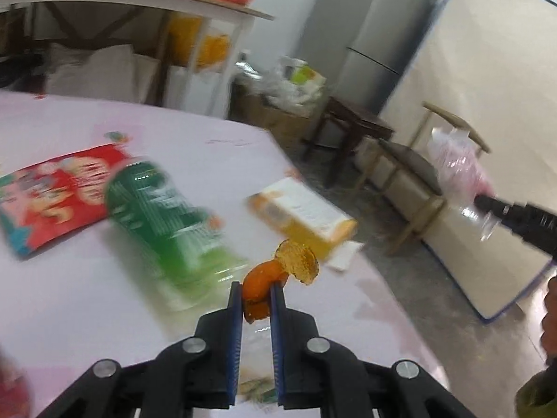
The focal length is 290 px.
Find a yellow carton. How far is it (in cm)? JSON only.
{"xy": [303, 213], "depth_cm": 35.3}
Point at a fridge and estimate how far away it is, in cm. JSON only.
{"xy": [373, 47], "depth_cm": 152.8}
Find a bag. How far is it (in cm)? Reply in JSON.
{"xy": [460, 165], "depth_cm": 22.0}
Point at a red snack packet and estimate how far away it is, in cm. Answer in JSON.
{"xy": [58, 198], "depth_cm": 25.8}
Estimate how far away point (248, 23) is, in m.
0.67
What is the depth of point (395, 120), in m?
1.69
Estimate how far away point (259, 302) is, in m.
0.12
